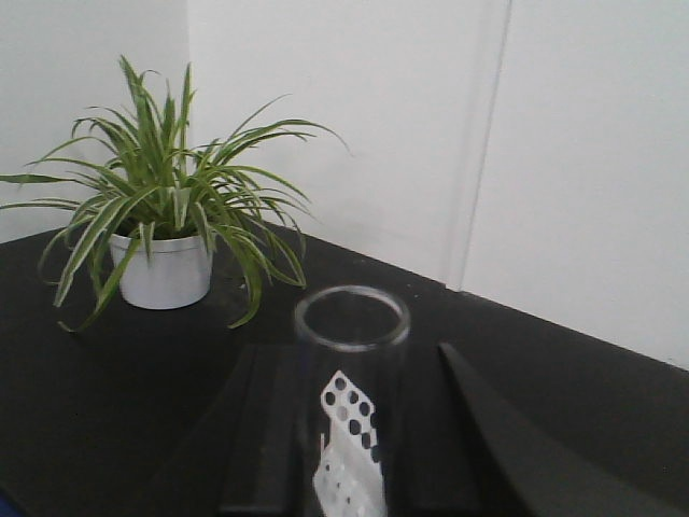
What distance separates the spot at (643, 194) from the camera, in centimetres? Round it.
82 cm
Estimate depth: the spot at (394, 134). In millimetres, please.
1020 mm
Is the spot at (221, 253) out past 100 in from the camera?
no
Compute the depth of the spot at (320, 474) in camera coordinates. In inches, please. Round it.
4 in
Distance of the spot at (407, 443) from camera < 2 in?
no
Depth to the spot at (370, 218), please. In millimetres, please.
1101 mm
